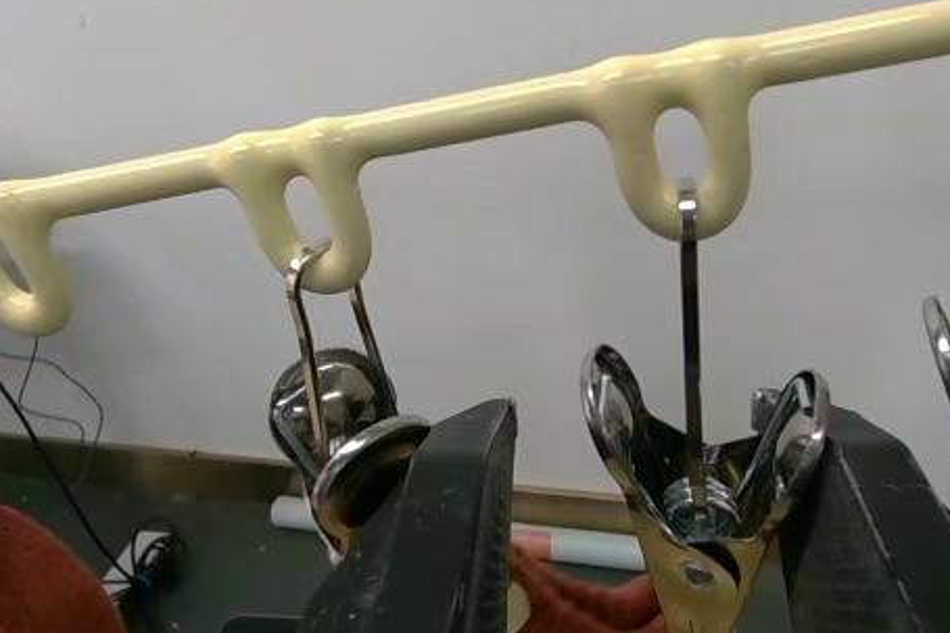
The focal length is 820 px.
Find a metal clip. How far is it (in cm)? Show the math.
Pixel: (710, 504)
Endpoints: (616, 482), (827, 415)
Size in the image = sqrt((827 - 616)**2 + (482 - 415)**2) = 221 px
True size ~ 2.4 cm
Distance from the camera = focal length * true size / size in the image = 820 * 2.4 / 221 = 8.9 cm
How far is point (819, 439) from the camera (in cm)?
8.5
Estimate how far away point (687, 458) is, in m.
0.092
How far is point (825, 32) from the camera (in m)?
0.084
